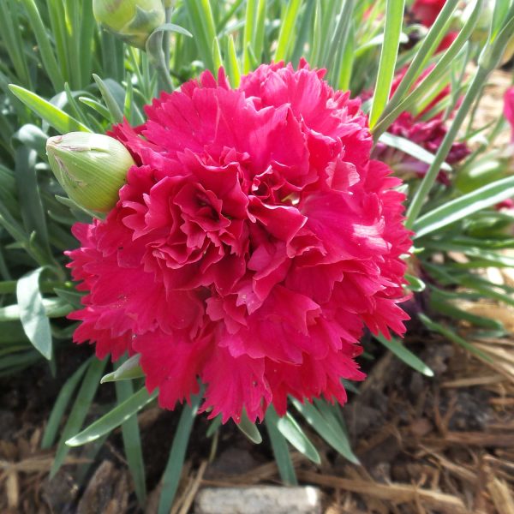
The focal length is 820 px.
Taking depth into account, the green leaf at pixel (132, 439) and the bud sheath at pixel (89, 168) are 8 centimetres apart.
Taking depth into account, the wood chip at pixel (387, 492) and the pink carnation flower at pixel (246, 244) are 9 centimetres apart.
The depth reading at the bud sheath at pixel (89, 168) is 14 centimetres.
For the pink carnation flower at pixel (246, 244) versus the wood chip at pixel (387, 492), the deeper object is the wood chip.
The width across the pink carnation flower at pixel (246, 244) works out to 7 centimetres.
